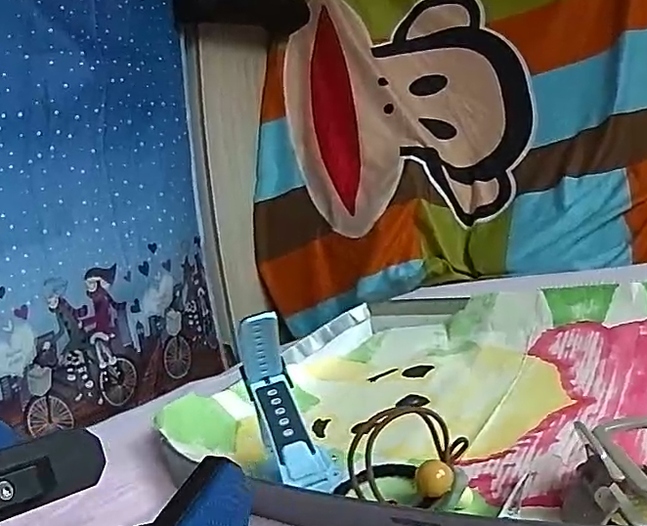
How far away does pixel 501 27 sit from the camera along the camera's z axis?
4.998ft

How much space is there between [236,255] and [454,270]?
0.565m

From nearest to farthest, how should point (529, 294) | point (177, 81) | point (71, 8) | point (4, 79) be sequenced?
point (529, 294)
point (4, 79)
point (71, 8)
point (177, 81)

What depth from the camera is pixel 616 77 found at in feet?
4.295

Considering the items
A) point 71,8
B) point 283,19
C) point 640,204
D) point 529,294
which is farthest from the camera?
point 283,19

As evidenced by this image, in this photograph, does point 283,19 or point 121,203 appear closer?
point 121,203

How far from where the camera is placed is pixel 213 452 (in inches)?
14.20

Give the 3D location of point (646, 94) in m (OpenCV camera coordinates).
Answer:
(0.763, -0.428, 1.269)

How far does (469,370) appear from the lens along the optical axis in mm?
411

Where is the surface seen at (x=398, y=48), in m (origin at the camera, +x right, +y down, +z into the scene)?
(0.185, -0.599, 1.598)

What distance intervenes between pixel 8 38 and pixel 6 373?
570mm

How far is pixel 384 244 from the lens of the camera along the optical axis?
1.385 meters

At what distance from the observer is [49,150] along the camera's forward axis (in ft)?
3.367

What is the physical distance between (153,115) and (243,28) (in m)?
0.452

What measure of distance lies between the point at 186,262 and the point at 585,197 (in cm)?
90.9

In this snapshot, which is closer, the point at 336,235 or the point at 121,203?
the point at 121,203

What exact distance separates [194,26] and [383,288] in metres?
0.811

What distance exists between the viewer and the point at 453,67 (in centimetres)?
155.6

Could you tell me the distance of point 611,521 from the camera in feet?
0.669

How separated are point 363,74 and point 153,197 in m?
0.657

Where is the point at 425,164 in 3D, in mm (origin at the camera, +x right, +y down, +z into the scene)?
(244, -240, 1440)

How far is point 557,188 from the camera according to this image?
4.309ft

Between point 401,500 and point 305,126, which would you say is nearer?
point 401,500
